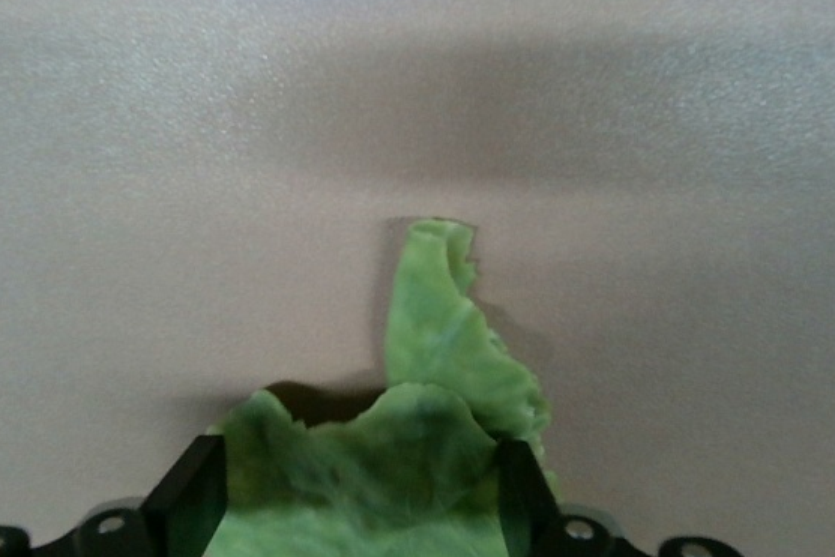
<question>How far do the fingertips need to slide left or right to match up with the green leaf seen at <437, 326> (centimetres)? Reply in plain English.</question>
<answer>The side offset from the fingertips to the green leaf seen at <437, 326> works out to 1.9 centimetres right.</answer>
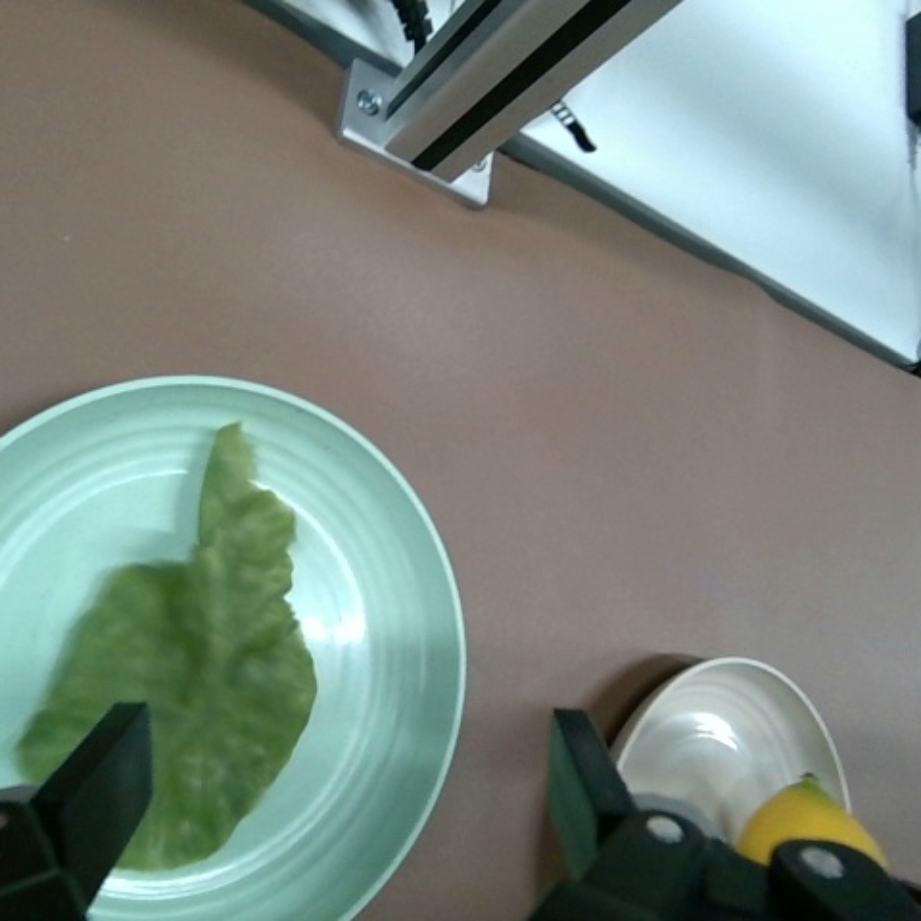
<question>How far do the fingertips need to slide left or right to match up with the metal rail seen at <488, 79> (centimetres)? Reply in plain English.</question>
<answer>The side offset from the fingertips to the metal rail seen at <488, 79> works out to 4.5 centimetres right.</answer>
